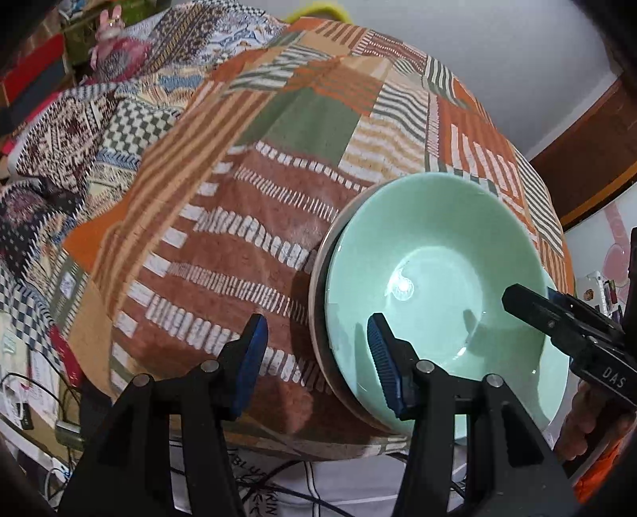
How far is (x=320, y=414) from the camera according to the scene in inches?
4.40

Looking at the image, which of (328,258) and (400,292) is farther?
(400,292)

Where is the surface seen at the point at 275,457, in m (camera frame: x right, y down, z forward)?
(-0.030, 0.135, 0.122)

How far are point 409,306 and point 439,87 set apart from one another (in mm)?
605

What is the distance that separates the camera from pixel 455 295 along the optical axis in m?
0.147

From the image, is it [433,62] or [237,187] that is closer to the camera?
[237,187]

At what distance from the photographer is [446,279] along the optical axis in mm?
149

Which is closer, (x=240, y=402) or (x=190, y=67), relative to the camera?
(x=240, y=402)

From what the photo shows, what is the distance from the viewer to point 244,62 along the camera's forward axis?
13.20 inches

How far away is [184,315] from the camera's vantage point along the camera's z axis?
12.3 cm

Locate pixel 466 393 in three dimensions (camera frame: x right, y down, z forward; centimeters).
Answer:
(4.9, 4.6, 6.1)

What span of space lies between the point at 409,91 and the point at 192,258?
0.366 metres

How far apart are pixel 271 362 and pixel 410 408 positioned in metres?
0.077

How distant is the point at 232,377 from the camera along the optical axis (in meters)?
0.071

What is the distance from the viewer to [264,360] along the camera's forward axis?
0.380 feet

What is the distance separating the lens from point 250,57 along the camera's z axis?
1.141 ft

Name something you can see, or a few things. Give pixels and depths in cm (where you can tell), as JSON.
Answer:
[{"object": "wooden door", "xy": [589, 150]}, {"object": "mint-green bowl", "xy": [429, 279], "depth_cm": 14.8}, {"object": "white sheet", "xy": [338, 476]}, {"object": "tan-rimmed plate", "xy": [319, 293], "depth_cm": 11.3}]

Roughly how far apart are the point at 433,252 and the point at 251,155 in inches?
5.81
